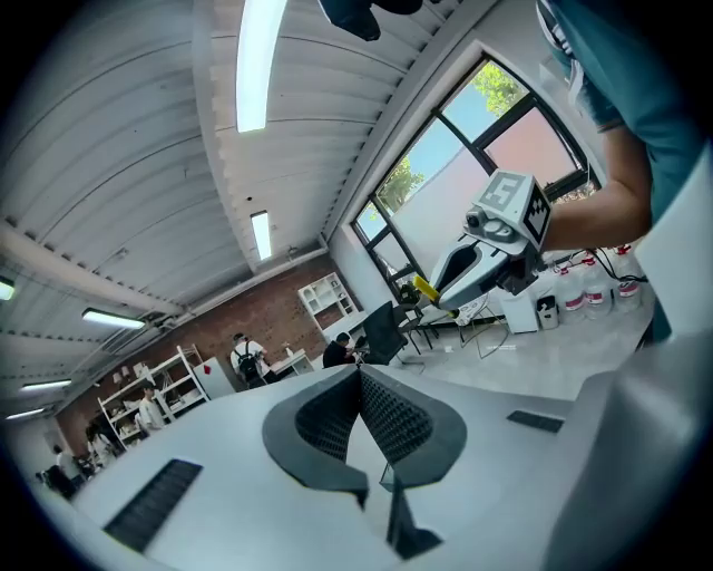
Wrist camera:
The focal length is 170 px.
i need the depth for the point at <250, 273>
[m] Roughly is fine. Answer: 4.53 metres
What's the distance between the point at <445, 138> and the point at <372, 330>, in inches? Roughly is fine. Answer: 131 inches
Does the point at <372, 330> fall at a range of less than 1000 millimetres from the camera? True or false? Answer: false
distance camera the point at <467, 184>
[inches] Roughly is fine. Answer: 87 inches
